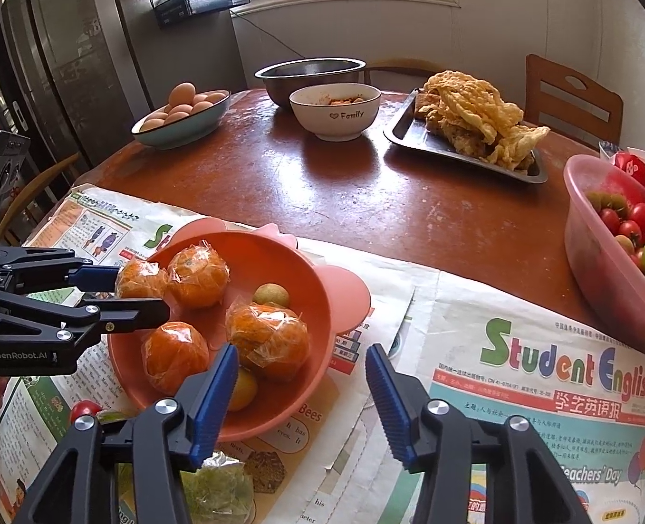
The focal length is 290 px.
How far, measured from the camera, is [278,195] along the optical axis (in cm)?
27.6

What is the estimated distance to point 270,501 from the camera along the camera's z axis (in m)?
0.108

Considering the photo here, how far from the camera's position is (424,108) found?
31.4cm

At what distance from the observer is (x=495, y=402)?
13.0cm

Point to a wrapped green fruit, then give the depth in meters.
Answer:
[215, 493], 0.084 meters

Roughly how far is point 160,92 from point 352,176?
0.833 m

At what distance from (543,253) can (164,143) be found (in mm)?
512

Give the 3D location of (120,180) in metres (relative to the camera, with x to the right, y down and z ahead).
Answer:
(-0.313, -0.135, 0.366)

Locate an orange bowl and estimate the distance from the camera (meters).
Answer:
(305, 270), 0.177 meters

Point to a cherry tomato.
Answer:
(85,411)

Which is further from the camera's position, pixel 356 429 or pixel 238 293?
pixel 238 293

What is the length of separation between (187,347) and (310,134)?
12.93 inches

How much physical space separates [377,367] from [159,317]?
12.3 centimetres

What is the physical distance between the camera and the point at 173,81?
2.455 ft

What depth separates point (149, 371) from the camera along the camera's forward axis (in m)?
0.125

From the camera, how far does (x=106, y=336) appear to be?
176 mm

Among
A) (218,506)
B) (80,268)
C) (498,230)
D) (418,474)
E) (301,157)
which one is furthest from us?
(301,157)

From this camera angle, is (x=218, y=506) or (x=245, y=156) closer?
(x=218, y=506)

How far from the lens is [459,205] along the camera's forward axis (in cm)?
24.9

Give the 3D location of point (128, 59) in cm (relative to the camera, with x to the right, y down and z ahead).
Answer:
(-54.6, -61.2, 55.3)
